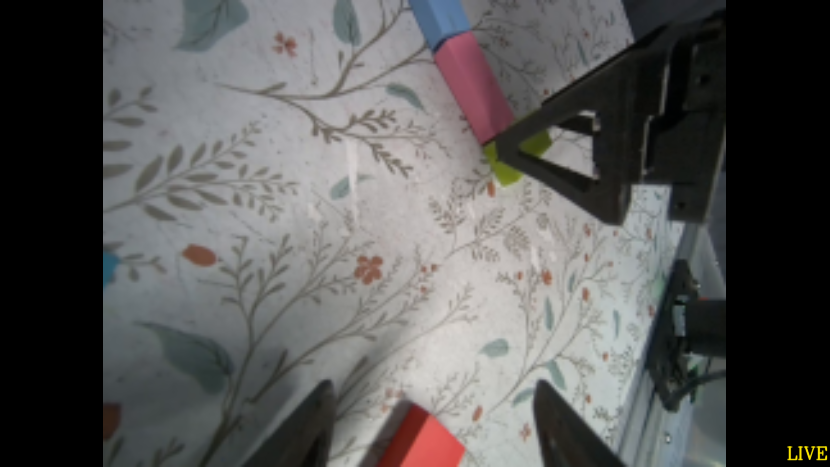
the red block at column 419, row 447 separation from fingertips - 0.039 m
